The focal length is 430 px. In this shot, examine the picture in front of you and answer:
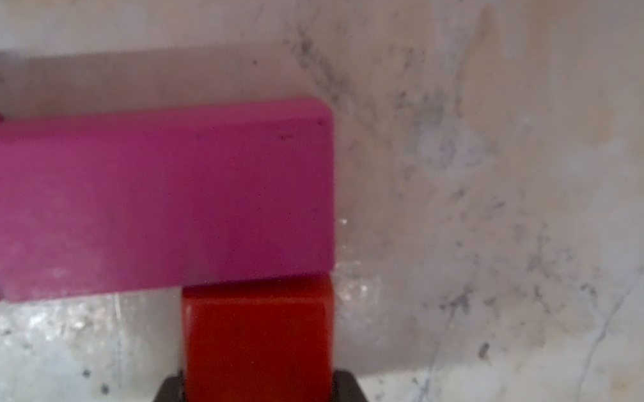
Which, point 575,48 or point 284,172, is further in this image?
point 575,48

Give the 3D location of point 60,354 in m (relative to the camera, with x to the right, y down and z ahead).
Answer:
(-0.060, 0.033, 0.092)

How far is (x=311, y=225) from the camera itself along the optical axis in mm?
80

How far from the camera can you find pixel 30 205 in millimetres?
67

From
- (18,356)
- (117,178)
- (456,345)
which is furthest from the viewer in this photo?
(456,345)

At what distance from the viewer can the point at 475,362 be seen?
0.118m

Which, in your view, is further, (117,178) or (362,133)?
(362,133)

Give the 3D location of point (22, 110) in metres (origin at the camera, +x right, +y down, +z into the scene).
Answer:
(-0.058, -0.016, 0.074)

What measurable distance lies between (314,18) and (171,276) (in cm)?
5.3

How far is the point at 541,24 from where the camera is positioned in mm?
94

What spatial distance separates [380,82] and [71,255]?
6.7 cm

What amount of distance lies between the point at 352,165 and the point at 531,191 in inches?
1.64

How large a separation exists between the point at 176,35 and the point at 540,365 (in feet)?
0.378

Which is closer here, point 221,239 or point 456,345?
point 221,239

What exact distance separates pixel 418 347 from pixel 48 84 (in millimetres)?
100

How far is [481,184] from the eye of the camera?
0.335ft

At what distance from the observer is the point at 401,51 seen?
89mm

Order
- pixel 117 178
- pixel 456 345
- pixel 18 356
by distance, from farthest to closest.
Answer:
pixel 456 345 → pixel 18 356 → pixel 117 178

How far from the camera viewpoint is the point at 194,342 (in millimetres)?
81

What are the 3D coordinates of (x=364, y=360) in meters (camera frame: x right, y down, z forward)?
(0.009, 0.036, 0.111)

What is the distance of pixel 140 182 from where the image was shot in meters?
0.070

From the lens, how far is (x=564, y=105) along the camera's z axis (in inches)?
3.96

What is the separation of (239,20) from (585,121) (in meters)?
0.077
